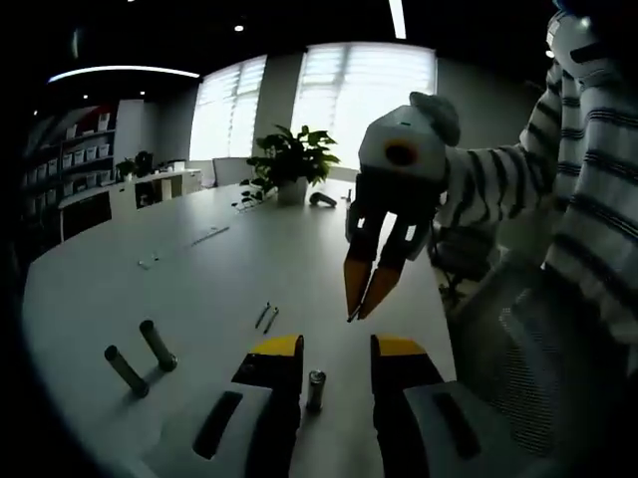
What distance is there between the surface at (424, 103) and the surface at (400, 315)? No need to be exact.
~29 centimeters
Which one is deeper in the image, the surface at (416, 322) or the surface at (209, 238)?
the surface at (209, 238)
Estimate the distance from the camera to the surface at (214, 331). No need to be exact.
~23 centimeters
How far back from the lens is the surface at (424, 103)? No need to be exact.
~14 centimeters
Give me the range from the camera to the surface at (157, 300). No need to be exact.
~25 centimeters
